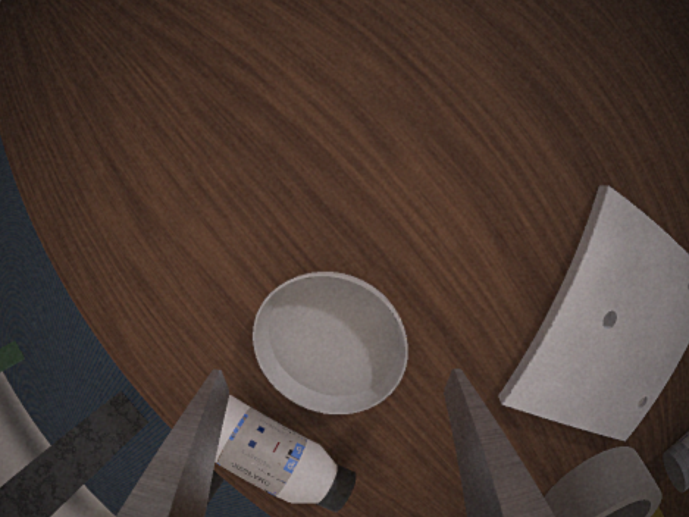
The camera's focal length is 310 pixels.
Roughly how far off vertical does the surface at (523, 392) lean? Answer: 90°
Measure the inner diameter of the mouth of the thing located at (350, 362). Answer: 7.5 centimeters
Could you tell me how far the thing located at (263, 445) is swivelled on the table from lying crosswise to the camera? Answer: 27°
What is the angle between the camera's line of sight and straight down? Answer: 15°
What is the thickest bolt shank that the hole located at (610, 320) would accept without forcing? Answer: 1.0 centimeters
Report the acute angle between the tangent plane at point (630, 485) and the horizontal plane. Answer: 90°
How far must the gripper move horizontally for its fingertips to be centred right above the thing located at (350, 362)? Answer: 1.0 centimeters
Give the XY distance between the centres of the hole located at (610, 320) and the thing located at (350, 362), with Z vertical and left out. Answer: 15.2 centimeters
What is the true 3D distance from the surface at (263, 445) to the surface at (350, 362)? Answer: 6.8 centimeters
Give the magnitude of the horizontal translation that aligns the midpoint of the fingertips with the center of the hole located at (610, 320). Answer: 14.4 centimeters
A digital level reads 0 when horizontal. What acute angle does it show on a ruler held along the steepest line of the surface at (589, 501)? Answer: 90°
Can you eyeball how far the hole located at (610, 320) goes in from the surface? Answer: 0.6 centimeters
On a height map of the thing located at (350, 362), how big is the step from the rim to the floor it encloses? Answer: 1.2 centimeters
